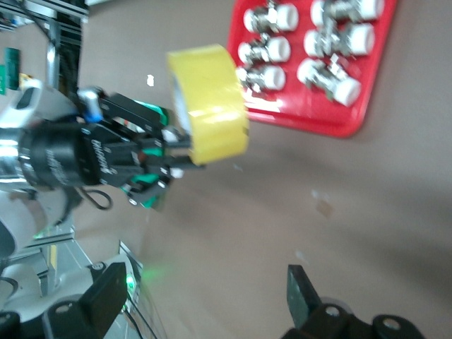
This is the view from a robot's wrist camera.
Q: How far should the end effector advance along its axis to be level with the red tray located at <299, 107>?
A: 380 mm.
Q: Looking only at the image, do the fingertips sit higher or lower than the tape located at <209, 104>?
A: Lower.
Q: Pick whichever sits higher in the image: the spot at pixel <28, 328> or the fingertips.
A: The fingertips.
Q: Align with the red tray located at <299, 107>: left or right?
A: Right.
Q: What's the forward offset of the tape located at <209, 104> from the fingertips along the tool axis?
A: 78 mm.
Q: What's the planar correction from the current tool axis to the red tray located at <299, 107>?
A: 152 mm to the right, 138 mm up.
